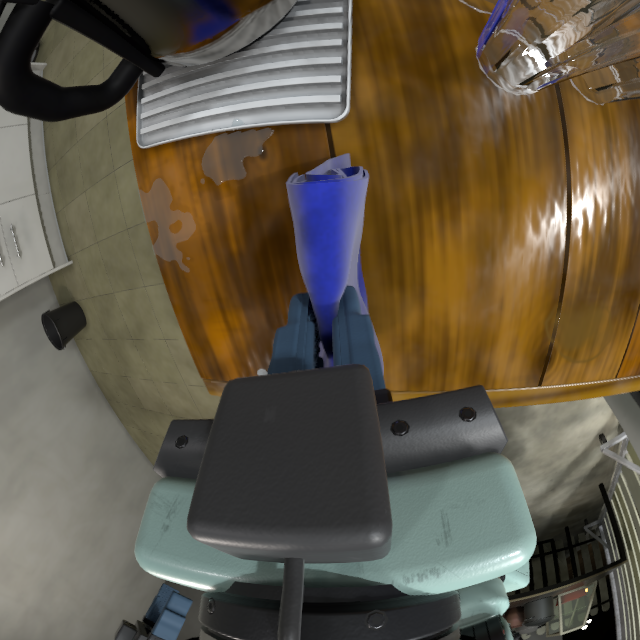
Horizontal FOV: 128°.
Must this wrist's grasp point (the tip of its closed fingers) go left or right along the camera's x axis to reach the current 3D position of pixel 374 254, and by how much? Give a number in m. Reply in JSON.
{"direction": "right", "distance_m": 0.038}

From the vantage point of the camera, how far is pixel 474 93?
13.6 cm

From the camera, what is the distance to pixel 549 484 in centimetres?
126.4

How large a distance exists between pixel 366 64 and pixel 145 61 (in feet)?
0.530

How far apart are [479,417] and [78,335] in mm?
2451

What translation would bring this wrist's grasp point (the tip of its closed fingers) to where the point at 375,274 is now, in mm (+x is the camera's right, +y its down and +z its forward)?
(39, -31, 61)

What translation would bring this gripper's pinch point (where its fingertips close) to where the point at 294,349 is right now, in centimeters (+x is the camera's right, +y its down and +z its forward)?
(-1.4, 1.7, -4.5)

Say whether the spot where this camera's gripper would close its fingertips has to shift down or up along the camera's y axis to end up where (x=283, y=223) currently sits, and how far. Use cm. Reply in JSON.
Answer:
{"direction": "up", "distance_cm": 7.1}

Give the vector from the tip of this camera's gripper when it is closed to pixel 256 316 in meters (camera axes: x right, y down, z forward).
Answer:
(-0.063, 0.002, 0.106)

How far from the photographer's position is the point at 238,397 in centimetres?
5.4

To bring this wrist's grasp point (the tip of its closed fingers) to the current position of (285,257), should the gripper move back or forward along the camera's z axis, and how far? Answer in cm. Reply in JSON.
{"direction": "forward", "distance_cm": 7.2}

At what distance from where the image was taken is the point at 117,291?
4.255 feet

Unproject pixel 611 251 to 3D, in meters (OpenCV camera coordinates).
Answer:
(0.253, -0.060, 0.151)

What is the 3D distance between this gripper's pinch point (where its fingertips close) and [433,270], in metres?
0.102

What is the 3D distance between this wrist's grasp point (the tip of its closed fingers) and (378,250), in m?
0.081

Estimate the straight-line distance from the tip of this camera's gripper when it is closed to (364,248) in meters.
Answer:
0.079

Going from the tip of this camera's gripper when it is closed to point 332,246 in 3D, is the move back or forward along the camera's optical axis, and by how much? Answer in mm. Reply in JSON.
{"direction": "back", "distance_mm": 47}

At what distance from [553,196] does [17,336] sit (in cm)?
251.2

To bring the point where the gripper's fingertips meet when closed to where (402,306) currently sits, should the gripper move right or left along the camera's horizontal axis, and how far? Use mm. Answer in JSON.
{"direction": "right", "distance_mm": 63}

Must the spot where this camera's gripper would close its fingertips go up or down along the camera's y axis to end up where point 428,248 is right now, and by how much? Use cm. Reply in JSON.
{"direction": "up", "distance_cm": 4.8}
